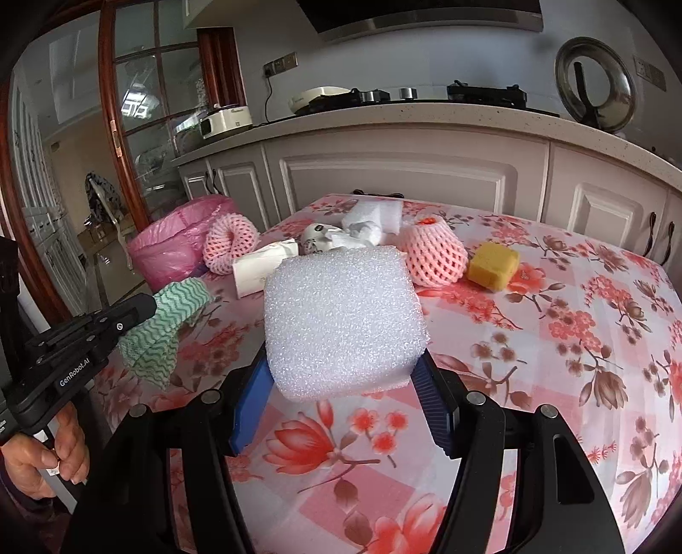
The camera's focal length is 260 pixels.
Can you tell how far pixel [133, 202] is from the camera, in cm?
102.6
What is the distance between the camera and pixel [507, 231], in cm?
36.9
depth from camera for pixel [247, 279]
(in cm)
30.4
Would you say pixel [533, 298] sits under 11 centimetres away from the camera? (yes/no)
no
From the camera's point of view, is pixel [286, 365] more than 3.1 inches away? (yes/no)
yes
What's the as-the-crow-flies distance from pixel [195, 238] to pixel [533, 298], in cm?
48.3
